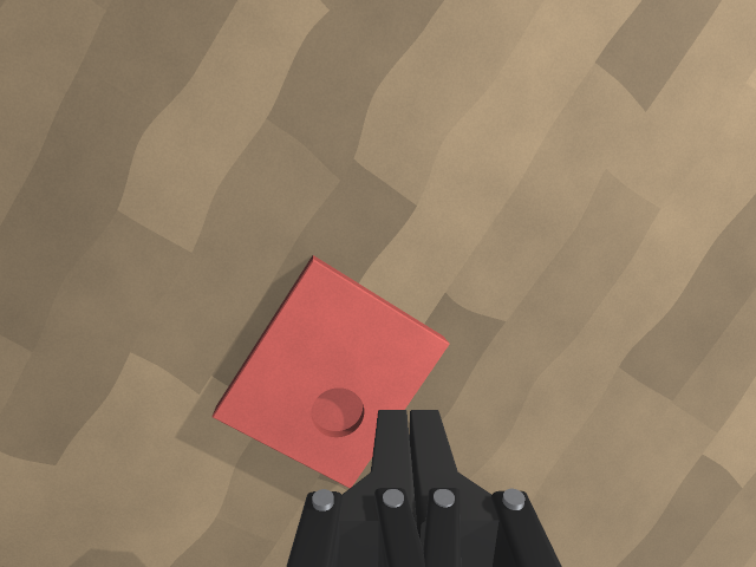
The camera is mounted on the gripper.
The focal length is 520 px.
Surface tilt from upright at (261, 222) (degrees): 90
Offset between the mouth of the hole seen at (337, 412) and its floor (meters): 0.005
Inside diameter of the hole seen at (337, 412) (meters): 0.020
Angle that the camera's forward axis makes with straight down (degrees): 14
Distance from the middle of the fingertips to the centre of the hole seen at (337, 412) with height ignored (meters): 0.022
